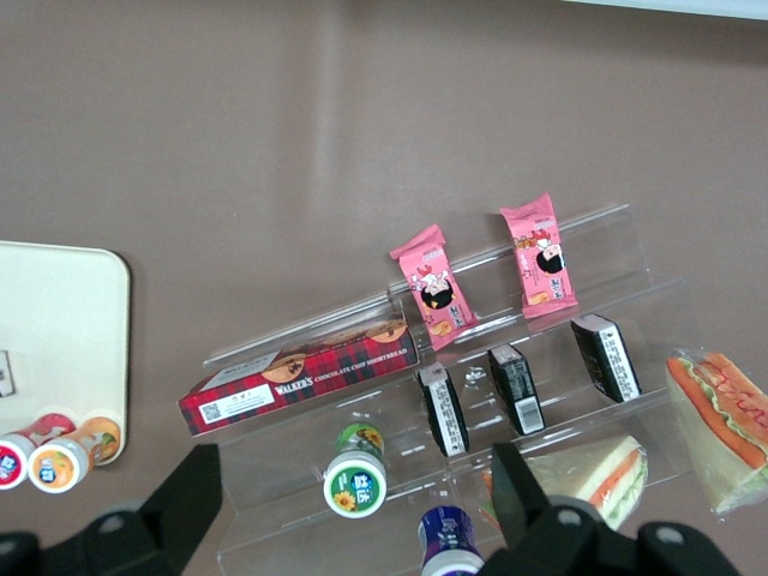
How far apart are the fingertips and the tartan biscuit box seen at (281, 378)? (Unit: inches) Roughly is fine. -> Around 12 inches.
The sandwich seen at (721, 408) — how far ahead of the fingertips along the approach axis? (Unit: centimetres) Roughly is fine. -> Around 19 centimetres.
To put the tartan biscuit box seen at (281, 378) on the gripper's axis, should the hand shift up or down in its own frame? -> Down.
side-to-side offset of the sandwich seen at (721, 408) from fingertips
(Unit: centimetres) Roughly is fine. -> Right by 27 centimetres.
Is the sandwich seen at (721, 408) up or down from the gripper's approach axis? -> Down.
